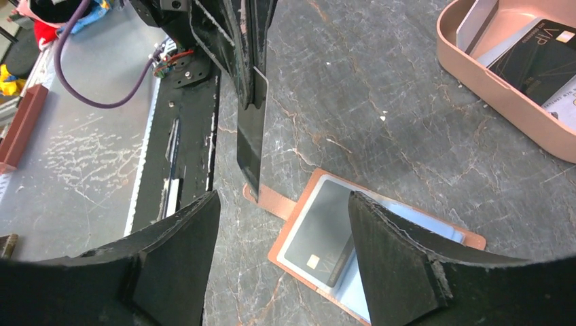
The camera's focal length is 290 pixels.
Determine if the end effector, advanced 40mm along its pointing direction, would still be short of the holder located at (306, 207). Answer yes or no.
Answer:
Yes
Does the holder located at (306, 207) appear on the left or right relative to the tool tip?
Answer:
Right
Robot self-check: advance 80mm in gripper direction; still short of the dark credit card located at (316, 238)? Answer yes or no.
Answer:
No
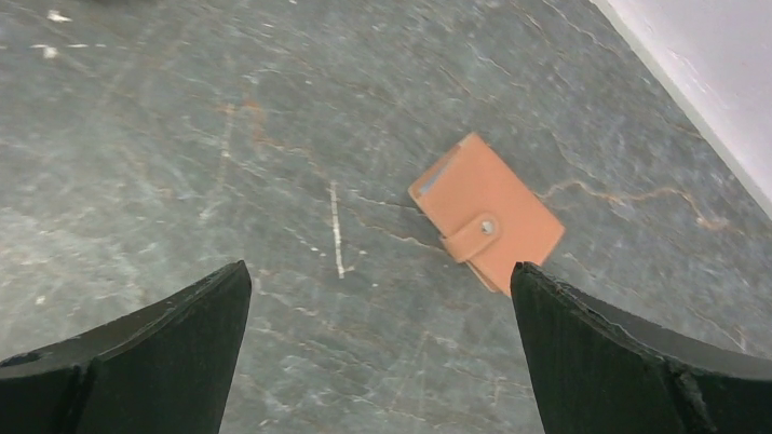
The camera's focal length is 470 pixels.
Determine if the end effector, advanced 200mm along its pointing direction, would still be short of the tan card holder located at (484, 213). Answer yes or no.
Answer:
No
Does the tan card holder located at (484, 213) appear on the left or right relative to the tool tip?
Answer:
Right
